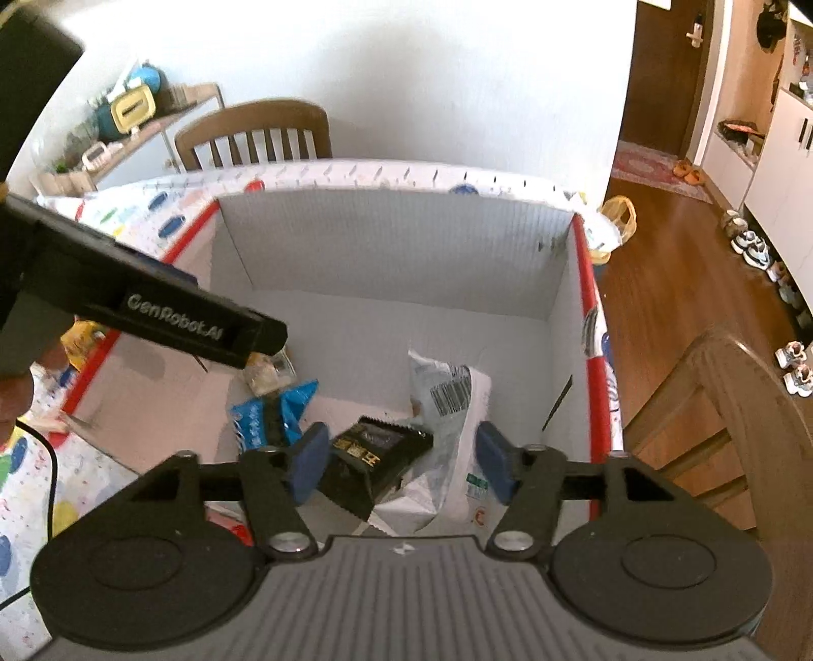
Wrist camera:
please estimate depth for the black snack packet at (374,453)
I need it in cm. The black snack packet at (374,453) has a depth from the camera of 19.9 centimetres.
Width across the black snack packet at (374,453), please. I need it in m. The black snack packet at (374,453) is approximately 0.042 metres in width.
